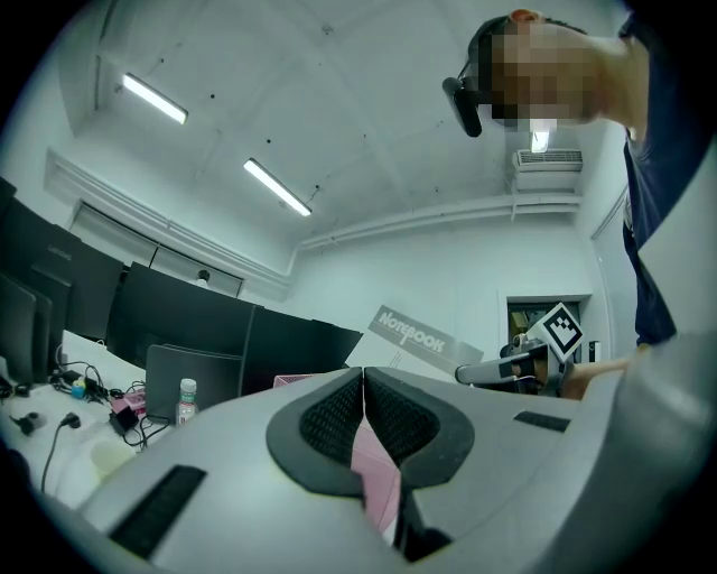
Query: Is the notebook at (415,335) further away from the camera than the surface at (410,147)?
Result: No
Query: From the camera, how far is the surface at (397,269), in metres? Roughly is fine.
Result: 2.57 m
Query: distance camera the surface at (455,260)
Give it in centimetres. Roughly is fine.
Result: 211 cm
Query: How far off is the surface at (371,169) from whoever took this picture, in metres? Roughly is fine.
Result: 2.20 m
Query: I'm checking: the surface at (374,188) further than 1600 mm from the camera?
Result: Yes
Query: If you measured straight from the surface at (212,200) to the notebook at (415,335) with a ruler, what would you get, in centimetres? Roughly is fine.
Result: 360 cm
